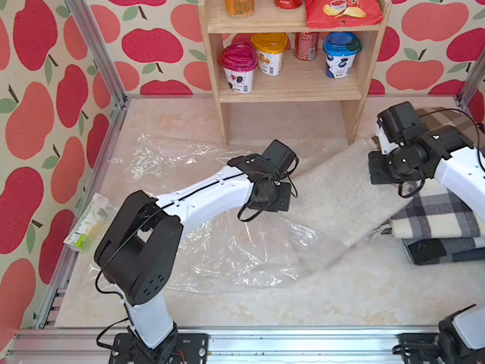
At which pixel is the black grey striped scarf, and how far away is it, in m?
(421, 251), 0.850 m
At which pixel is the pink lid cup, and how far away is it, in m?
(238, 60), 0.876 m
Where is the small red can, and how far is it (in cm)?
(306, 45), 98.0 cm
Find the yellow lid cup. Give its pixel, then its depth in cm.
(270, 48), 92.4 cm
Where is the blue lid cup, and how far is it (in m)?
(341, 49), 0.921 m
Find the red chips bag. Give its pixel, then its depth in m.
(329, 3), 0.765 m
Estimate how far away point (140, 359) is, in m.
0.695
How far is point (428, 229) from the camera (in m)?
0.855
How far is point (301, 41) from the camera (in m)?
0.973
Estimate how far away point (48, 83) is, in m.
0.881
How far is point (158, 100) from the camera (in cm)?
122.0
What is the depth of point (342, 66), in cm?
94.8
